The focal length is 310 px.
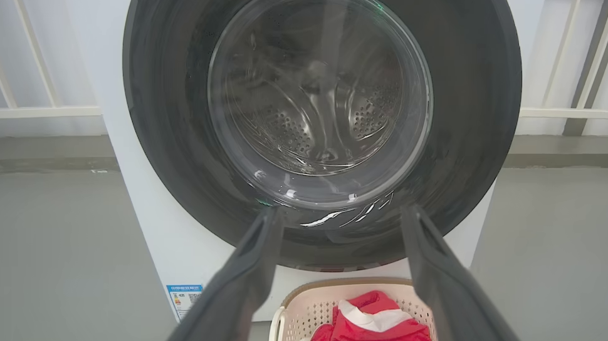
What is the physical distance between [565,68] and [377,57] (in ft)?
5.178

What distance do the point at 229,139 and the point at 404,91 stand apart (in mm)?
276

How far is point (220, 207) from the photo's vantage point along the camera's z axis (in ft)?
1.588

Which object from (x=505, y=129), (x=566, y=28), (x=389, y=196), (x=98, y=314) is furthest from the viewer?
(x=566, y=28)

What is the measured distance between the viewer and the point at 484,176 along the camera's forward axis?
38.2 cm

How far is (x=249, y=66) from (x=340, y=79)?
13.4 centimetres

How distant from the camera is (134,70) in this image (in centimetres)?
40.5

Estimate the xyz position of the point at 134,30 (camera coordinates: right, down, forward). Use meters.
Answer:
(-0.199, -0.165, 0.391)

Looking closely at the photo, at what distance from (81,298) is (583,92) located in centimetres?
212.8

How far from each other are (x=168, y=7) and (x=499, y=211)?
1113 mm

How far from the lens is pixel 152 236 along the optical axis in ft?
1.823

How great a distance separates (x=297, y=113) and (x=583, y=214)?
3.713ft

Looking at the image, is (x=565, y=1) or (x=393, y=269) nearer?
(x=393, y=269)

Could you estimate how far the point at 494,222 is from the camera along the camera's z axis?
3.108ft

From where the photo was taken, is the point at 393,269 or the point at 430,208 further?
the point at 393,269

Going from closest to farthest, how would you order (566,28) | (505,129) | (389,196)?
(505,129)
(389,196)
(566,28)

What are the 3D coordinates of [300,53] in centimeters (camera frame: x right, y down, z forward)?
(-0.3, -16.6, 44.7)

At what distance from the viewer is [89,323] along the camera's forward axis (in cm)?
71.3

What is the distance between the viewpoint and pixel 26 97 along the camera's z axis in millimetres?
1453

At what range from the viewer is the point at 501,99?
0.364 m

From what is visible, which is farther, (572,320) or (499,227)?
(499,227)

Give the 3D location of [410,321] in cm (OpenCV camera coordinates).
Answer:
(19.4, 27.9, 52.5)

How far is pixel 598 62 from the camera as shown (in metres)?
1.268
